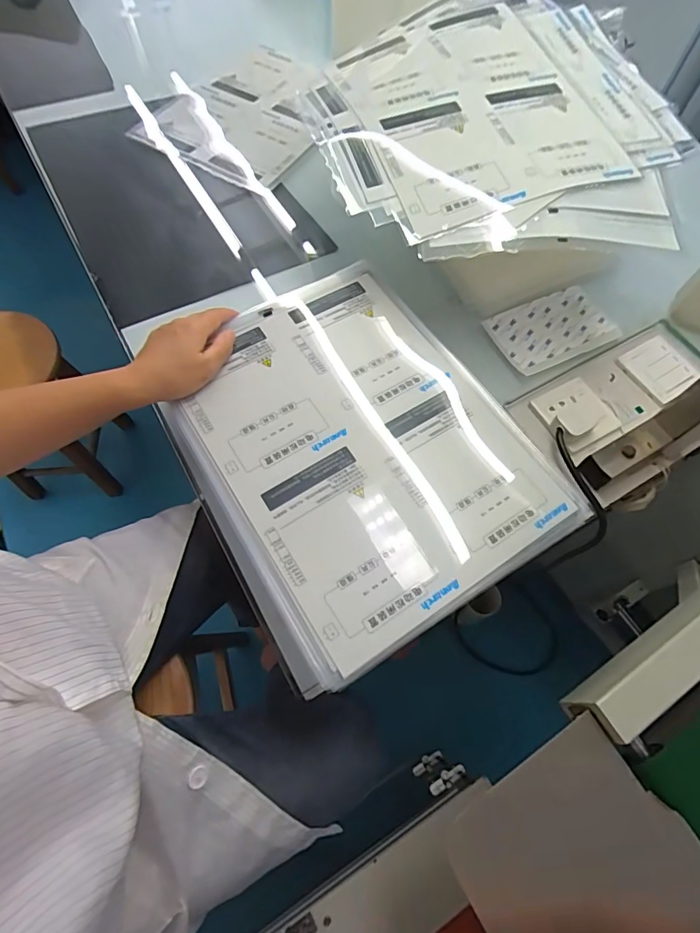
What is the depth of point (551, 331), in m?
0.638
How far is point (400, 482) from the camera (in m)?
0.467
